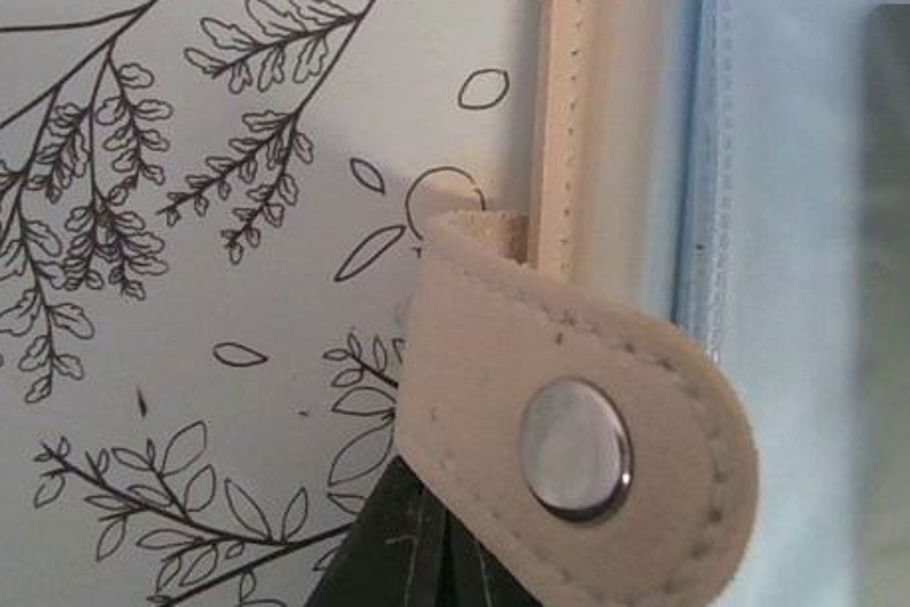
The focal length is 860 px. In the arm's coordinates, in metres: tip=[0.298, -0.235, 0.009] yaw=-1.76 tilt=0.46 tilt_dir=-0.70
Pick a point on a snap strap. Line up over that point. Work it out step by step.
Snap strap: pixel (577, 447)
Going straight down, the gripper lands at: (449, 498)
Gap right in the image ≈ 0.001 m
Gap up in the image ≈ 0.017 m
Image right, in the arm's axes = (cos(yaw), sin(yaw)) = (cos(-1.76), sin(-1.76)) = (-0.188, -0.982)
Image up, in the arm's axes = (-sin(yaw), cos(yaw)) = (0.982, -0.188)
Move = gap right × image right + gap up × image up = 0.001 × (-0.188, -0.982) + 0.017 × (0.982, -0.188) = (0.017, -0.004) m
Goal = tip + move = (0.298, -0.235) + (0.017, -0.004) = (0.315, -0.239) m
Length of the move = √(0.017² + (-0.004)²) = 0.017 m
Lined up to begin with (within 0.02 m)? 0.017 < 0.02, so yes
